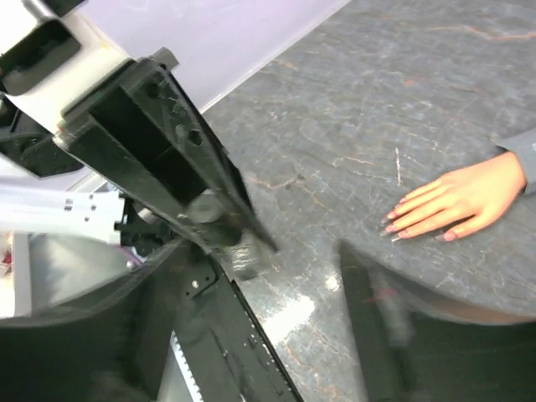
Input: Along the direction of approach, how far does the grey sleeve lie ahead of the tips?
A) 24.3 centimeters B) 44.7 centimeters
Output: A
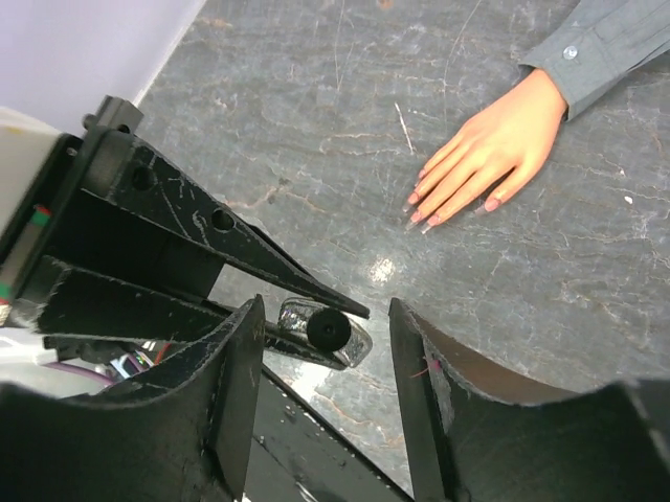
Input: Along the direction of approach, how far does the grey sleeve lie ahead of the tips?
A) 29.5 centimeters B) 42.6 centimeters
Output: A
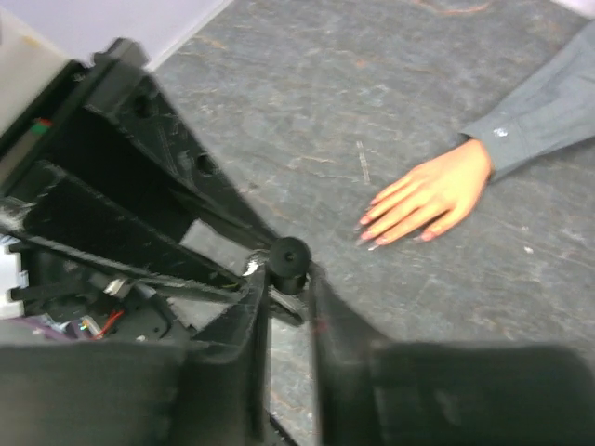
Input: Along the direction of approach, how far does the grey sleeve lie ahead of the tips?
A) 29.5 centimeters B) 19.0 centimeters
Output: A
